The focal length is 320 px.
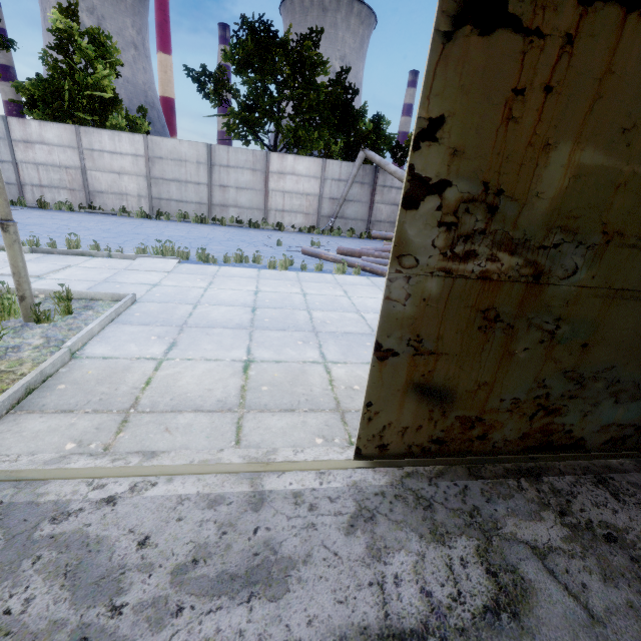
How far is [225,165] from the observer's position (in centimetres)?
1636

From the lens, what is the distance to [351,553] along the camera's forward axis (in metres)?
1.91

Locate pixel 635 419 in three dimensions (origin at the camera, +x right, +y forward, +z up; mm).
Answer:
(2804, 2854, -878)

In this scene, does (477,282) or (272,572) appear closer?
(272,572)

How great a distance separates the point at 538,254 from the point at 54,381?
4.43m

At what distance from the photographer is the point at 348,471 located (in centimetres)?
247

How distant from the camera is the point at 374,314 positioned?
6184 millimetres

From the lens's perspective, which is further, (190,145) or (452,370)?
(190,145)

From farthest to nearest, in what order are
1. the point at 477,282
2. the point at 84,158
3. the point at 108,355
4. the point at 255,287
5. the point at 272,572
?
the point at 84,158
the point at 255,287
the point at 108,355
the point at 477,282
the point at 272,572

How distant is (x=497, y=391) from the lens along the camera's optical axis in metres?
2.49

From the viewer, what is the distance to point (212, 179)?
1648 centimetres

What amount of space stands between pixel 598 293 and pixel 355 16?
334ft

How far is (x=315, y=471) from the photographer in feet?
8.02

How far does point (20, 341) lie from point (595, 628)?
18.9 feet

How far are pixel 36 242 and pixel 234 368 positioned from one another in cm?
765

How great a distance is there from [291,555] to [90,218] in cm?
1634

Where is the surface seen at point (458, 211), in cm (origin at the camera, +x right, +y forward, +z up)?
(82, 191, 65)

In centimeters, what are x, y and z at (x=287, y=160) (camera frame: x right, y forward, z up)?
(-169, 1666, 830)

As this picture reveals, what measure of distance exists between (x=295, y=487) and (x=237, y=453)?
0.61m

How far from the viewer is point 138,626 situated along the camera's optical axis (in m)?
1.50

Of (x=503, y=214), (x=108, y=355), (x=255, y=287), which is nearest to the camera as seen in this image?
(x=503, y=214)

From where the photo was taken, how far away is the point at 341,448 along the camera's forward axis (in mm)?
2814

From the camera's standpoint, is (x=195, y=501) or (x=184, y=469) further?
(x=184, y=469)
